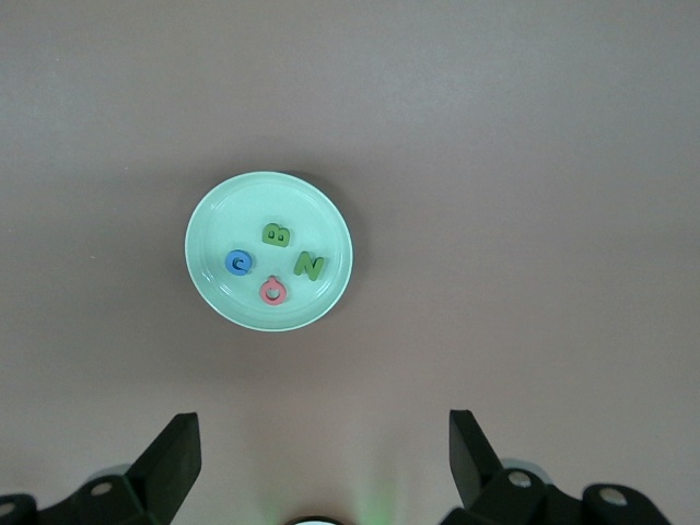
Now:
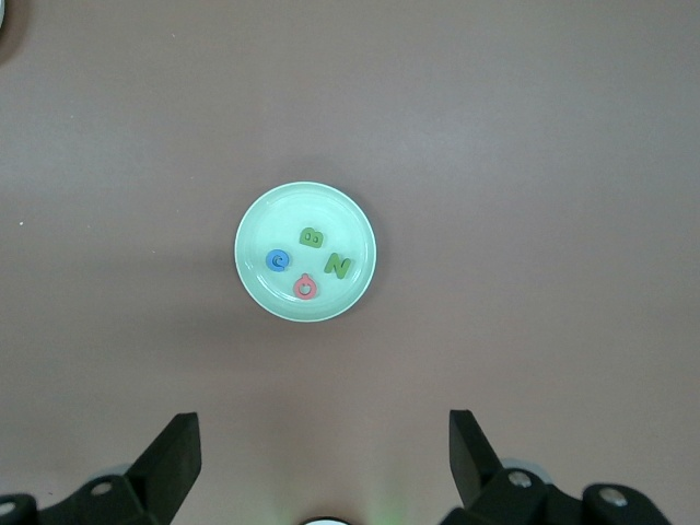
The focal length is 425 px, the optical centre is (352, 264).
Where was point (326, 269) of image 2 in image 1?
[296, 270]
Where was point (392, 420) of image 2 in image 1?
[379, 424]
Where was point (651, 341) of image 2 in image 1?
[665, 333]
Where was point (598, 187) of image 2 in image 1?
[618, 162]
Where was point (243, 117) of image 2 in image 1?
[179, 90]
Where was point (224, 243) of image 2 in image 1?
[174, 244]
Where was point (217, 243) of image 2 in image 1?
[165, 245]
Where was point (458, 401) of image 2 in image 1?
[454, 402]
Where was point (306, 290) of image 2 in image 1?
[275, 294]
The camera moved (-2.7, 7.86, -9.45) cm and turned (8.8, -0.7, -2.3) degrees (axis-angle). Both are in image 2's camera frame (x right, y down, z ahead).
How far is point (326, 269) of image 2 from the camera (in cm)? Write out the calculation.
In image 1: (296, 270)
Lens distortion: small
With the camera's turn undone = (296, 270) rotated by (-8.8, 0.7, 2.3) degrees = (299, 334)
Disparity in y = 334 - 269 = 65 px
Pixels from centre = 334 - 264 = 70 px
Depth = (focal length * move down - pixels from centre * move ahead) / disparity = (425 * 7.86 - 70 * (-9.45)) / 65 = (3340.5 - (-661.5)) / 65 = 4002 / 65 = 61.6 cm
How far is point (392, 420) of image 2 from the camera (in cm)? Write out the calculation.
In image 1: (379, 424)
Lens distortion: small
With the camera's turn undone = (379, 424) rotated by (-8.8, 0.7, 2.3) degrees = (378, 505)
Disparity in y = 505 - 420 = 85 px
Pixels from centre = 505 - 264 = 241 px
Depth = (focal length * move down - pixels from centre * move ahead) / disparity = (425 * 7.86 - 241 * (-9.45)) / 85 = (3340.5 - (-2277.45)) / 85 = 5617.95 / 85 = 66.1 cm
